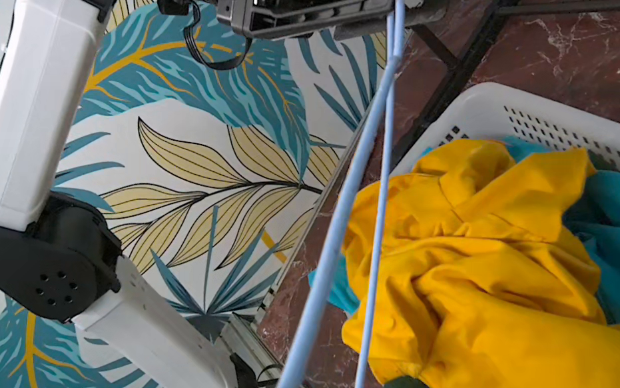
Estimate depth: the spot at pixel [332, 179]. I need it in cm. It's 83.9 centimetres away.
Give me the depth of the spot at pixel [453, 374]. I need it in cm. It's roughly 33.0 centimetres from the lens.
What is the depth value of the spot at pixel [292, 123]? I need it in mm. Roughly 865 millimetres from the viewpoint.
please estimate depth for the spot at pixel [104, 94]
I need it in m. About 0.690 metres from the camera.
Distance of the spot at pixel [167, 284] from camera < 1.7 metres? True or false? True.
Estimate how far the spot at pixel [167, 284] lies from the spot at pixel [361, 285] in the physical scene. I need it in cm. Estimated: 48.8 centimetres.
